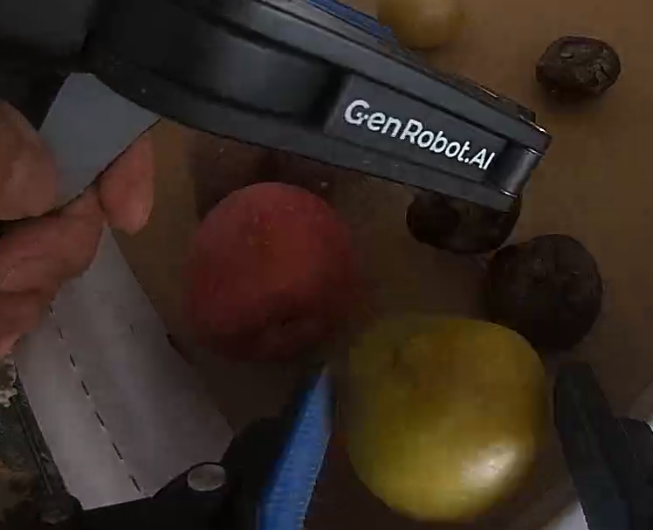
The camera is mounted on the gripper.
> Is the separation between the dropped dark fruit near (460, 225) and the camera under 4 inches? Return JSON.
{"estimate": false}
> How far does the yellow fruit near (447, 413) lie from the point of view of this shot? Use inches. Return JSON.
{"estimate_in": 4.1}
> Under 5.3 inches from the camera, point (637, 487)? Return JSON.
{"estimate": true}
> Need depth of point (50, 512) from the camera. Use inches. Return JSON.
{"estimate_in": 3.0}
> Can you tell how far point (388, 152) is from the camera? Use inches. Return JSON.
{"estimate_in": 3.3}
> Is it point (310, 96) or point (305, 347) that's farther from the camera? Return JSON.
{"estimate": "point (305, 347)"}
